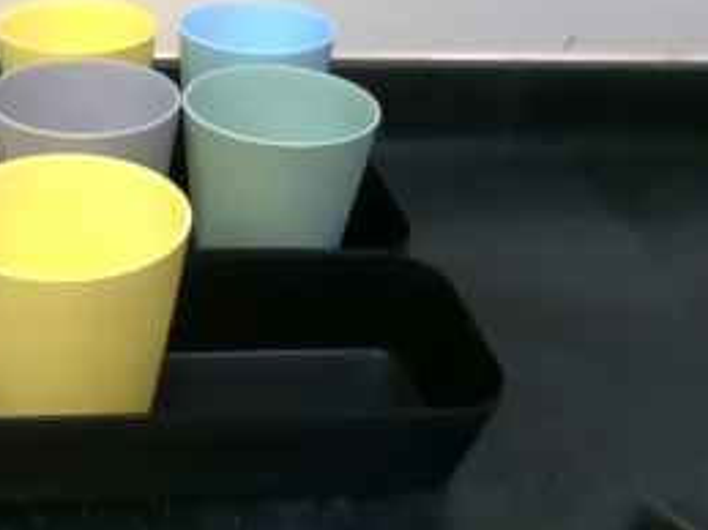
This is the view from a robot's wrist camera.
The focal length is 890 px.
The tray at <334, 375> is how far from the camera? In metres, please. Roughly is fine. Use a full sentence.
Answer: In camera coordinates, the tray at <334, 375> has a depth of 0.35 m.
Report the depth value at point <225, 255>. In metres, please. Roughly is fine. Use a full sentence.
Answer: Looking through the camera, point <225, 255> is about 0.32 m away.
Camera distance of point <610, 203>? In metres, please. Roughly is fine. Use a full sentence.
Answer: Point <610, 203> sits 0.52 m from the camera.
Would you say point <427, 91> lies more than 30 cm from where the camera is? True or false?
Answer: true
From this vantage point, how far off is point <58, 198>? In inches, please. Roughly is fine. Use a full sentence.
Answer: From the viewpoint of this photo, point <58, 198> is 11 in away.
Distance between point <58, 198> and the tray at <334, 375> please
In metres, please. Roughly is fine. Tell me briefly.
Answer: Straight-line distance, point <58, 198> to the tray at <334, 375>: 0.13 m.
